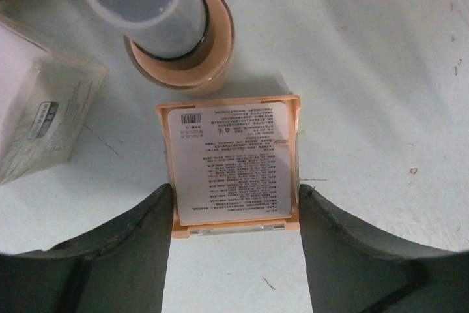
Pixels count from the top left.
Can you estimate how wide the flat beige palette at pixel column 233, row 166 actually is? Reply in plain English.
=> The flat beige palette at pixel column 233, row 166 is roughly 62 mm across.
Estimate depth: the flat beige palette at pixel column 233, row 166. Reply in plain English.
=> The z-distance from the camera to the flat beige palette at pixel column 233, row 166 is 135 mm.
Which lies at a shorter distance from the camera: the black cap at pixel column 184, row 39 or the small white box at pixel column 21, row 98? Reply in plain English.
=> Comparing the black cap at pixel column 184, row 39 and the small white box at pixel column 21, row 98, the smaller distance from the camera belongs to the black cap.
